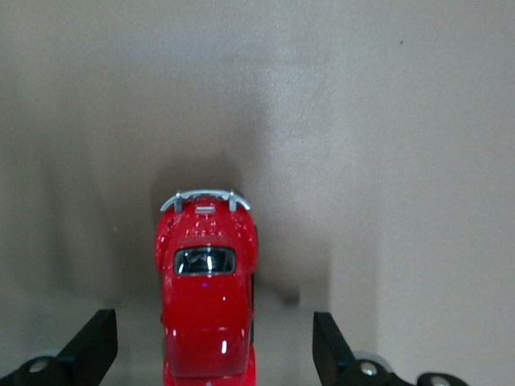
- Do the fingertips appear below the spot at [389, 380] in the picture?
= no
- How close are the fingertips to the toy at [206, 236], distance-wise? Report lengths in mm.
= 56
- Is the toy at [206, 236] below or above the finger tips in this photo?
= above
